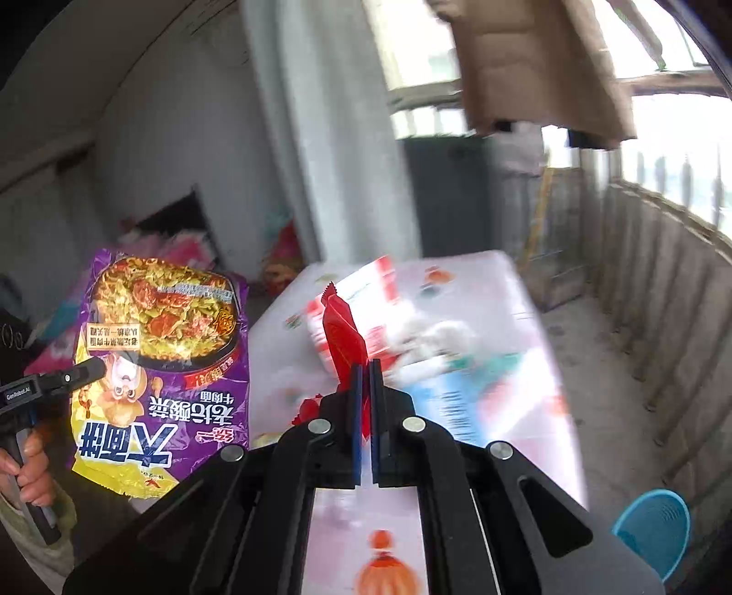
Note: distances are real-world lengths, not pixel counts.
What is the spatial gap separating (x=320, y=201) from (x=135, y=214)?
2.64 meters

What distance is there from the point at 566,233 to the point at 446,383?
1719mm

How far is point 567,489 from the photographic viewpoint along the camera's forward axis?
0.584 ft

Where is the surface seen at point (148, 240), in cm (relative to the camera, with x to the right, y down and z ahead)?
(-202.9, -57.0, 203.7)

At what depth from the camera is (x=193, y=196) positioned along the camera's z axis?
1.90m

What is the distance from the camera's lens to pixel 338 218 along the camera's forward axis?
98.8cm

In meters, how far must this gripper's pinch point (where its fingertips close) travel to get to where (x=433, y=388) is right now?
0.18

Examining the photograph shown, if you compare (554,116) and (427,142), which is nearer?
(554,116)

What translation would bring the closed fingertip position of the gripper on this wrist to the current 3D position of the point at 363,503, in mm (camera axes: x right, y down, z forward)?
(-2, 174, 109)

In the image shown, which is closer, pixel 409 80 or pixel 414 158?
pixel 414 158

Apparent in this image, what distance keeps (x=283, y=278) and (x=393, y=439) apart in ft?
4.63

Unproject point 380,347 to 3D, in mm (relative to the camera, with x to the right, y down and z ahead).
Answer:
(27, 74, 446)

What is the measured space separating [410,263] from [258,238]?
1.59 metres

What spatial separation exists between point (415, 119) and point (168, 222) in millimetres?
2220

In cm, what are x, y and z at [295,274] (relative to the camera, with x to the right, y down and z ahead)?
(-34.2, -13.0, 137.5)

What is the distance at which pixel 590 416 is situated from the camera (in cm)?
63.3

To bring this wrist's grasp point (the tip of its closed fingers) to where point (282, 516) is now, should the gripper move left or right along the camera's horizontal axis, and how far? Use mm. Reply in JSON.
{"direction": "left", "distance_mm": 18}

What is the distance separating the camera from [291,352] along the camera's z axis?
0.50 metres

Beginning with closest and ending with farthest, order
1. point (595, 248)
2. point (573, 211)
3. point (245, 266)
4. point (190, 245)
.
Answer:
point (595, 248), point (573, 211), point (190, 245), point (245, 266)

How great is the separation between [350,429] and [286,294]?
0.69 m

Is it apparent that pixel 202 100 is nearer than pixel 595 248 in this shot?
No

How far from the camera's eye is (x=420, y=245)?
3.682 feet

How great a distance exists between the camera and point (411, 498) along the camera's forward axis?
23.2cm

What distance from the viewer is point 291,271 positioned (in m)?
1.37

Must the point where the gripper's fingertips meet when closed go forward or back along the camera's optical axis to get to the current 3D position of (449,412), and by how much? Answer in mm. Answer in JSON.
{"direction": "forward", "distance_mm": 136}

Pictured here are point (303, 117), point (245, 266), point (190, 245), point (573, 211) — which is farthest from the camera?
point (245, 266)

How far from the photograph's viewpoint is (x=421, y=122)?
1354 mm
